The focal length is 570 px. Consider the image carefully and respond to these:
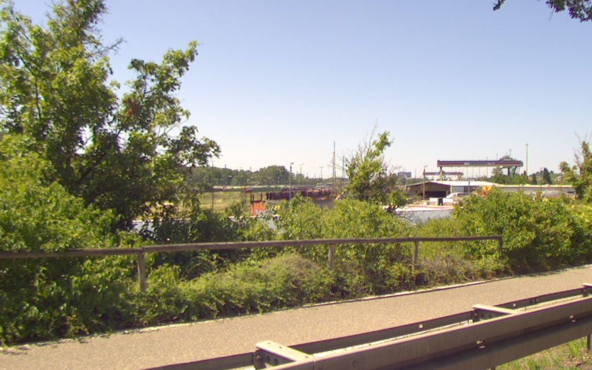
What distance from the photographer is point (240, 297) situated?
23.1 ft

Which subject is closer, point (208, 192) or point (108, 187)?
point (108, 187)

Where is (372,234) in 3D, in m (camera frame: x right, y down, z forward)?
(1.34, 0.84, 10.07)

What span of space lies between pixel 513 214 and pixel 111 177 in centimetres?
836

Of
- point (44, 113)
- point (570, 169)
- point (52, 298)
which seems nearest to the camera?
point (52, 298)

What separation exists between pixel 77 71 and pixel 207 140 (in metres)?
2.35

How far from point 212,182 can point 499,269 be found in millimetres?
6003

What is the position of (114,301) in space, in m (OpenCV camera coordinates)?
(-1.92, 1.18, 6.01)

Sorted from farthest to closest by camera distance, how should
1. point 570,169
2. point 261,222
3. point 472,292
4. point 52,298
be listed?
point 570,169
point 261,222
point 472,292
point 52,298

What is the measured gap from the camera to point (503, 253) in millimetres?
11626

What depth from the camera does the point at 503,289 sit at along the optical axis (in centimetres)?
952

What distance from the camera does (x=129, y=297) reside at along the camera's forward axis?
6.24m

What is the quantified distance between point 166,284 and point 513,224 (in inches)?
326

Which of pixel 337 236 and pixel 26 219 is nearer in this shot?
pixel 26 219

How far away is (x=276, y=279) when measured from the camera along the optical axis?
762cm

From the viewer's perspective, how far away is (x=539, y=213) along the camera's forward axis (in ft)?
42.6

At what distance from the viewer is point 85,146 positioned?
10113 mm

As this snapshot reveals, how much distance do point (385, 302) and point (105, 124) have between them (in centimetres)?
530

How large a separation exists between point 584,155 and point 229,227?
2111 centimetres

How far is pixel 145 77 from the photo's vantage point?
30.6 ft

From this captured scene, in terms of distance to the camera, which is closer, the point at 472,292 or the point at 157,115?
the point at 157,115

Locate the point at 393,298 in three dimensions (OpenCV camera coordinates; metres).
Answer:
(1.43, 1.60, 8.35)

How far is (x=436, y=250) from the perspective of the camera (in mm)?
11152
